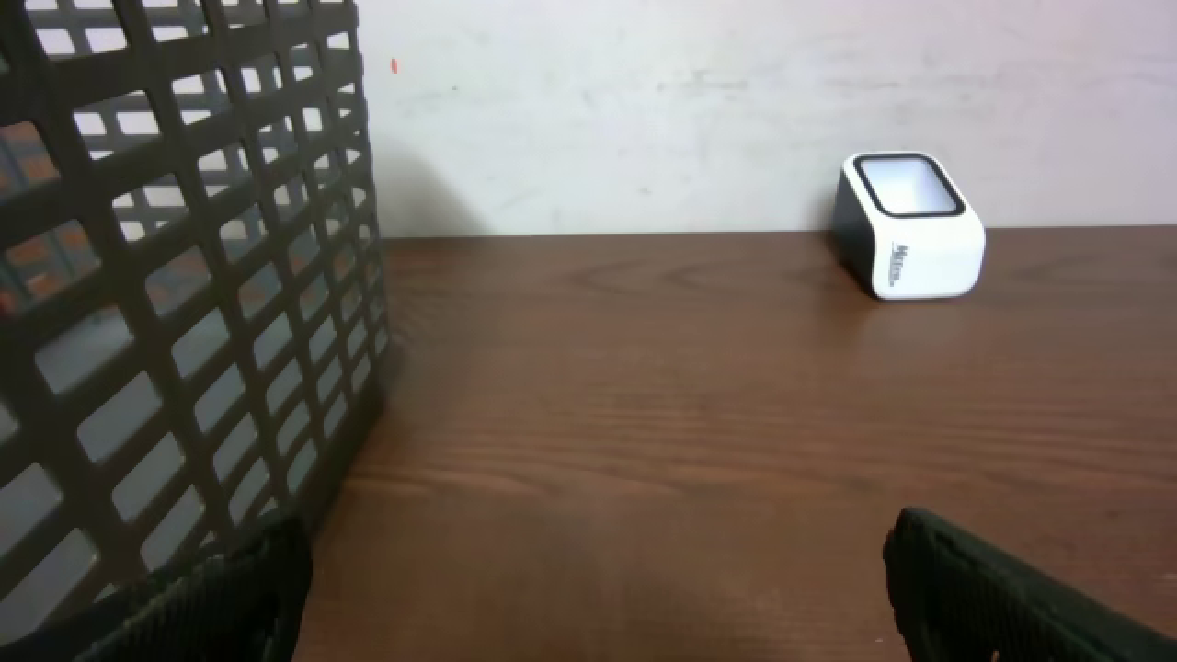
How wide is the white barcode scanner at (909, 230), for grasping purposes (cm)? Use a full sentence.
A grasp on the white barcode scanner at (909, 230) requires a jaw opening of about 11.6 centimeters.
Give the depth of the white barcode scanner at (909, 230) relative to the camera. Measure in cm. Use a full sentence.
Measured from the camera, the white barcode scanner at (909, 230) is 45.6 centimeters away.
